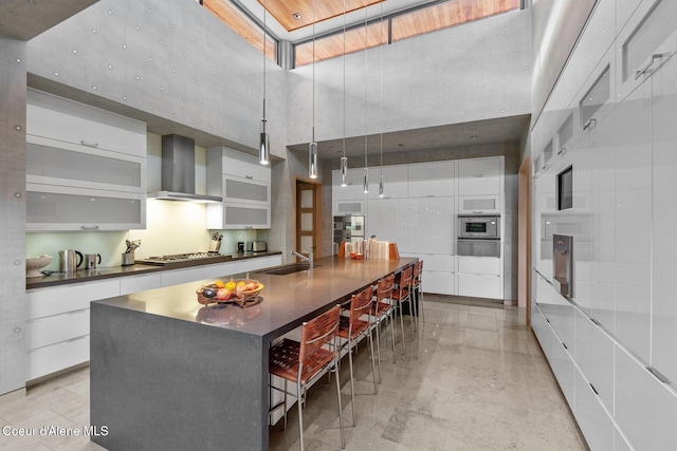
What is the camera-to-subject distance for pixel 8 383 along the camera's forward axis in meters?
2.41

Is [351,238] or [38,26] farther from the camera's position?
[351,238]

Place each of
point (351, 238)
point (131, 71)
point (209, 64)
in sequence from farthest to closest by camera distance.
point (351, 238) > point (209, 64) > point (131, 71)

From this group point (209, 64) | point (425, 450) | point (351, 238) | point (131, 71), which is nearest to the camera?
point (425, 450)

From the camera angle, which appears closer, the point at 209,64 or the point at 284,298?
the point at 284,298

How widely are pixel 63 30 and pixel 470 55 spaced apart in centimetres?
450

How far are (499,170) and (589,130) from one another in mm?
3721

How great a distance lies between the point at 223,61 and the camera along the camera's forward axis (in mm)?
4379

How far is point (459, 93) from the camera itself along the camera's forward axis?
4.35m

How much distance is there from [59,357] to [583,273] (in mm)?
4107

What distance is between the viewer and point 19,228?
2.46 metres

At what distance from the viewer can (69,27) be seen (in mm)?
2830

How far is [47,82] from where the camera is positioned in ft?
8.96

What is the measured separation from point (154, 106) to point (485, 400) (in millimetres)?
4256

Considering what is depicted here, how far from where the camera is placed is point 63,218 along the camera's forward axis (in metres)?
2.97

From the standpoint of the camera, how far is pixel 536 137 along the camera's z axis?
3508mm

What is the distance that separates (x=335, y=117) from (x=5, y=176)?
3.99 metres

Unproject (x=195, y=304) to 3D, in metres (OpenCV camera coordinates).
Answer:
(-0.87, 0.48, 1.92)

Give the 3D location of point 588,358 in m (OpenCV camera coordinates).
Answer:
(1.43, 0.76, 1.81)

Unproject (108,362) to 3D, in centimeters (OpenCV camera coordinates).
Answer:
(-136, 81, 188)

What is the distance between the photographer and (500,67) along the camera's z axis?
13.5 ft

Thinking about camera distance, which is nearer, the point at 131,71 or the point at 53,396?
the point at 53,396

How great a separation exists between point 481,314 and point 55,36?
5.86 m
